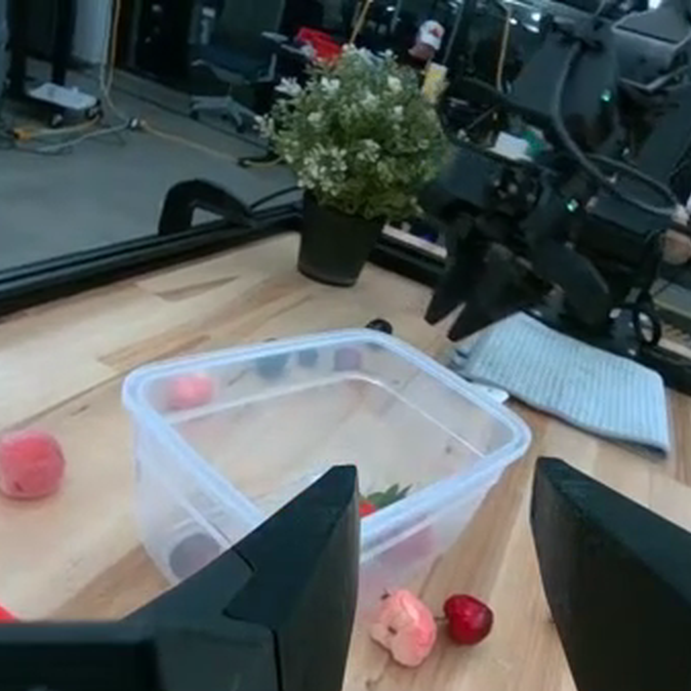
> If the image were displayed upside down on a monitor, which of the cherry at (468, 616) or the pink berry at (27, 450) would a viewer see further down the screen?
the pink berry
> Turn this photo 90° to the right: does the pink berry end up below or above the cherry at (468, 616)?
above
> If this photo is mirrored horizontally, which side of the cherry at (468, 616) will the pink berry be on, left or right?
right
> When handing tools across in bottom-to-top image order, which of the cherry at (468, 616) or the pink berry passes over first?
the cherry
